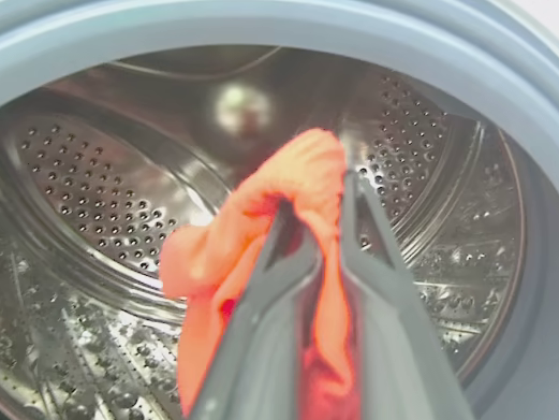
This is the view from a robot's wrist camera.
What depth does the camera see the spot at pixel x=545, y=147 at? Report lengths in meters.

0.167 meters

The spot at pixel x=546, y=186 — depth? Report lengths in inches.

7.7 inches

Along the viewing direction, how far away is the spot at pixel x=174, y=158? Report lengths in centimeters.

59.0 centimeters

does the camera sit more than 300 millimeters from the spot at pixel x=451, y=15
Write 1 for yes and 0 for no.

0

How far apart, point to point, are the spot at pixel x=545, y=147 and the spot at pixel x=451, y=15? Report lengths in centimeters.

5.8 centimeters

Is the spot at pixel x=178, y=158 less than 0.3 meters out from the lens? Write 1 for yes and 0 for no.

0

